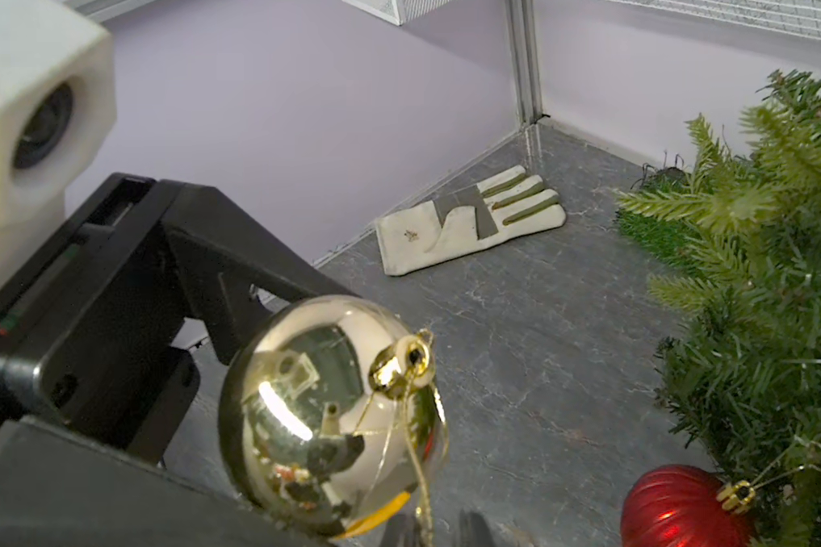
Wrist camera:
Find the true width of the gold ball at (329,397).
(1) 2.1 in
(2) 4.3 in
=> 1
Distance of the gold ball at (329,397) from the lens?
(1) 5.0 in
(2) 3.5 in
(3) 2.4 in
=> 1
